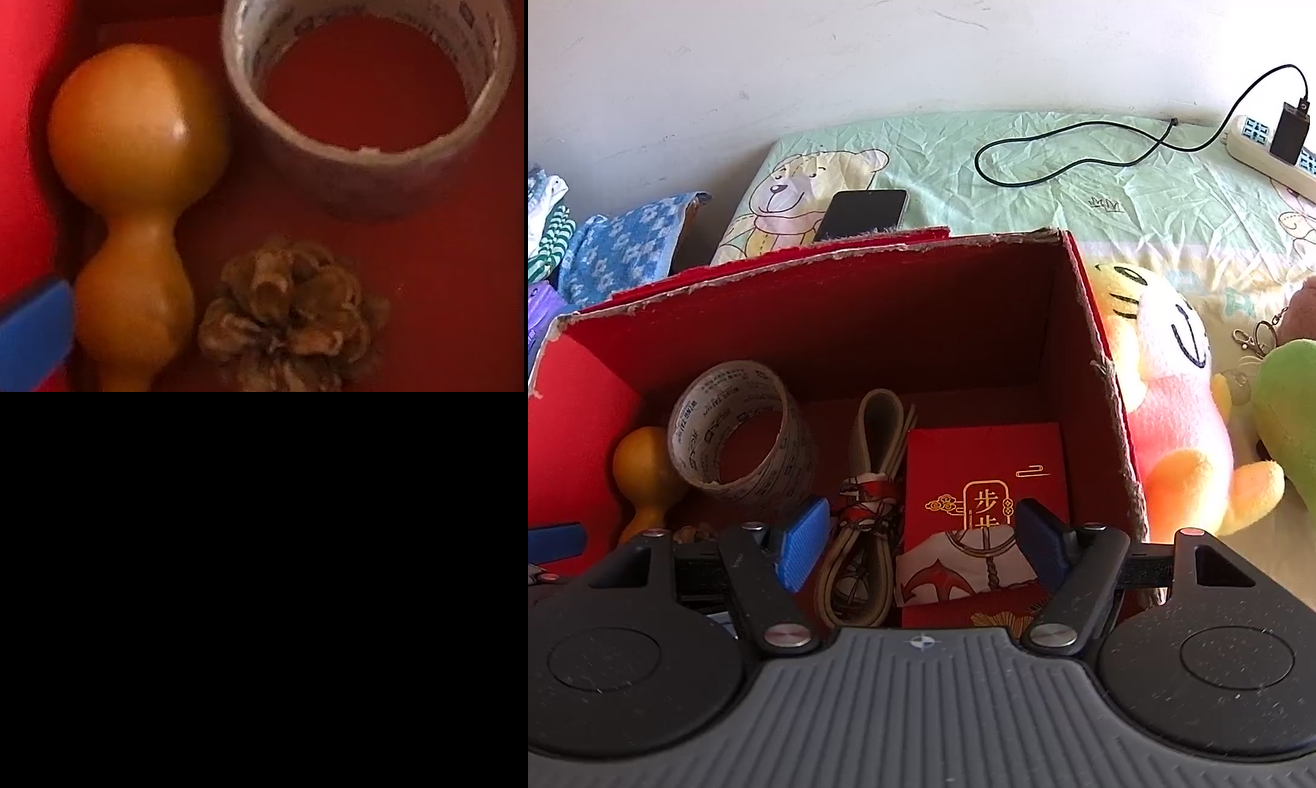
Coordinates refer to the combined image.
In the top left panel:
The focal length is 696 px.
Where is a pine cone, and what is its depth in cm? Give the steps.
Location: (291, 321)
Edges: (225, 264), (347, 386)
Size in the image = √((347 - 225)² + (386 - 264)²) = 173 px
Physical size ≈ 4.8 cm
Distance from the camera = focal length × physical size / size in the image = 696 × 4.8 / 173 = 19.3 cm
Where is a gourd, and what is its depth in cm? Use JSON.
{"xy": [136, 204], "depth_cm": 19.5}
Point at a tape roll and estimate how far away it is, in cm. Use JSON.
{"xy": [369, 73], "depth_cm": 24.6}
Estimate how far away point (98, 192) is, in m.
0.193
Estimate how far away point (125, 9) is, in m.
0.251
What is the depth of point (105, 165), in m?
0.189
